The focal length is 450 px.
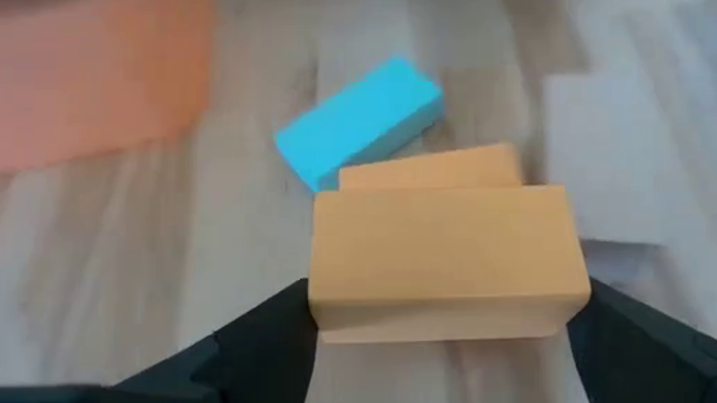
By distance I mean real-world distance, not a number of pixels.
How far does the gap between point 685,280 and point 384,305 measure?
99 mm

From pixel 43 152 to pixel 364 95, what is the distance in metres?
0.144

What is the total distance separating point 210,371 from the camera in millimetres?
63

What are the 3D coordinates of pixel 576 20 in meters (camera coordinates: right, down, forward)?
(0.097, -0.080, 0.194)

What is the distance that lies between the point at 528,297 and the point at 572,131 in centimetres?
6.4

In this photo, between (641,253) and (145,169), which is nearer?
(641,253)

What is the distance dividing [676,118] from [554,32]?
64 mm

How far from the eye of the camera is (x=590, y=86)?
0.141 meters

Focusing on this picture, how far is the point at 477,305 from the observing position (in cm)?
9.9

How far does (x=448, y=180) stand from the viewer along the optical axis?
139 millimetres

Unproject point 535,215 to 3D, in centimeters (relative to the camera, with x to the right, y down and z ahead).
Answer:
(4.3, 0.4, 10.6)

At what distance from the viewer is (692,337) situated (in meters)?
0.068

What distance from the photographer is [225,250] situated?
168mm

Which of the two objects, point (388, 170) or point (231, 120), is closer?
point (388, 170)

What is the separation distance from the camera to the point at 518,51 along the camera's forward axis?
19.2 cm

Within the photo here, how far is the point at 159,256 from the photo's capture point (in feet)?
0.567

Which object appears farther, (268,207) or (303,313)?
(268,207)

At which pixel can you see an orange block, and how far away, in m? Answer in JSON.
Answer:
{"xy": [445, 260], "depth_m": 0.102}
